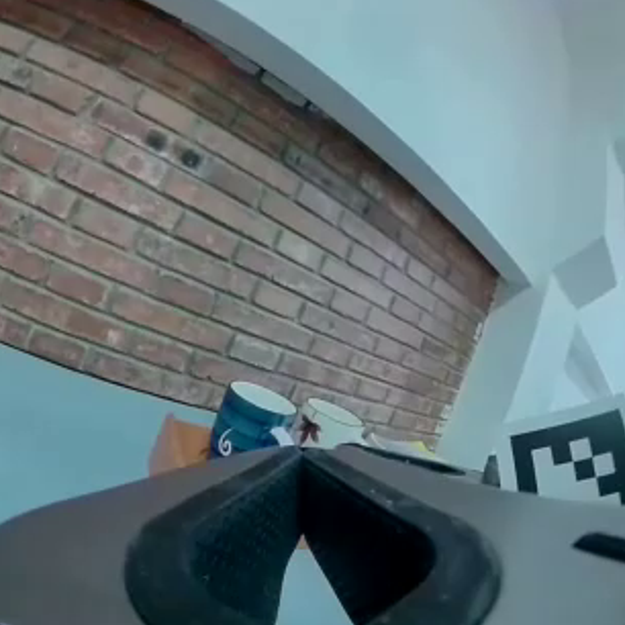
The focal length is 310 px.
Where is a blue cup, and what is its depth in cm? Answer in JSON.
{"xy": [250, 415], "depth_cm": 26.8}
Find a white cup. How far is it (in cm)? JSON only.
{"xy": [331, 429], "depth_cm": 31.4}
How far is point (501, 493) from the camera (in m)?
0.068
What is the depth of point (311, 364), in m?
0.690
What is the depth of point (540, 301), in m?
0.847
